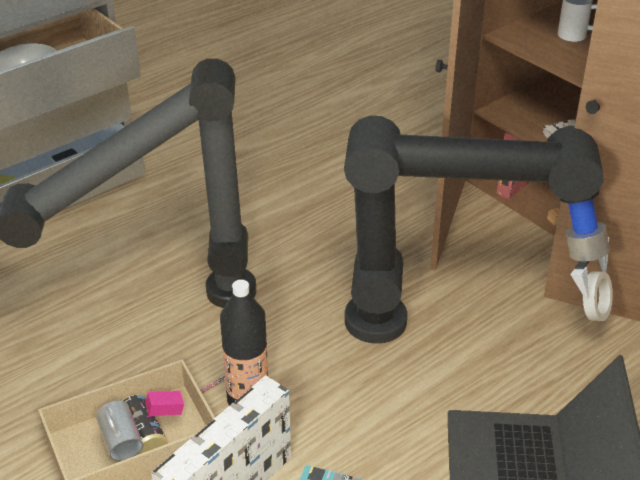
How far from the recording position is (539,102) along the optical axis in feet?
8.54

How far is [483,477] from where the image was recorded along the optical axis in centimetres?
194.1

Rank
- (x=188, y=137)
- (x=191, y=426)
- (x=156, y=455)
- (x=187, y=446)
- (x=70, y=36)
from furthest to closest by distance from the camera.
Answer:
(x=188, y=137) → (x=70, y=36) → (x=191, y=426) → (x=156, y=455) → (x=187, y=446)

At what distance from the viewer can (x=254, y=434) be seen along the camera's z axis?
1.84 meters

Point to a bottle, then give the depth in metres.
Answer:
[243, 342], 1.953 metres

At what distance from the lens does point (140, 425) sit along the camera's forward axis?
1969 mm

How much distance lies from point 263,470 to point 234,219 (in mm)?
558

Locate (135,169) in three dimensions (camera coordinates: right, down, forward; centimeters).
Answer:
(-48.3, -18.4, 267.5)

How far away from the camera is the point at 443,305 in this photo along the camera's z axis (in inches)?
91.85

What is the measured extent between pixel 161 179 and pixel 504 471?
1244 mm

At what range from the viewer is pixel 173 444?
1.93 m

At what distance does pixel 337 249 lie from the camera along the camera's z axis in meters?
2.49

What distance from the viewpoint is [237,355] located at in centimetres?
197.7

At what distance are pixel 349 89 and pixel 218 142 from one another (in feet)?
3.55

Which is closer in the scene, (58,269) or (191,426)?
(191,426)

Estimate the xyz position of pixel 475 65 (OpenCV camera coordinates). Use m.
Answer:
(0.371, -0.416, 2.440)

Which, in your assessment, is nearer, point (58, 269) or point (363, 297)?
point (363, 297)

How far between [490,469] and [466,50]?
890mm

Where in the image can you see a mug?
[119, 430]
